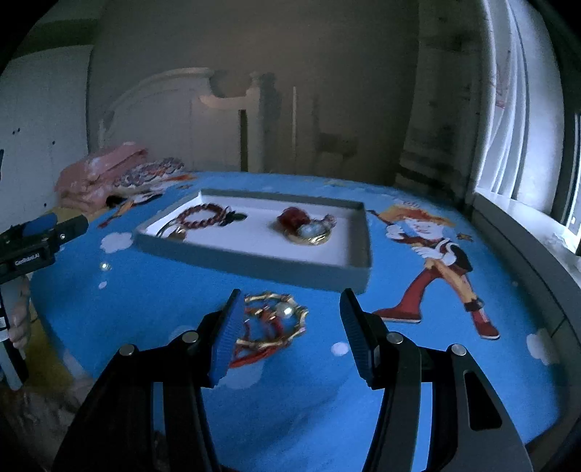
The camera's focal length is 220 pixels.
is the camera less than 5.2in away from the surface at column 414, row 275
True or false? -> False
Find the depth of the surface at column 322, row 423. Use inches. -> 4.1in
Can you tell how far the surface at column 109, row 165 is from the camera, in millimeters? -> 899mm
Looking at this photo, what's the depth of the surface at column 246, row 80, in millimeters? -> 891mm
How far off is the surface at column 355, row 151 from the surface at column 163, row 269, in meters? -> 0.945m
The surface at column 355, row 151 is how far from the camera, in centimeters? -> 94.5cm
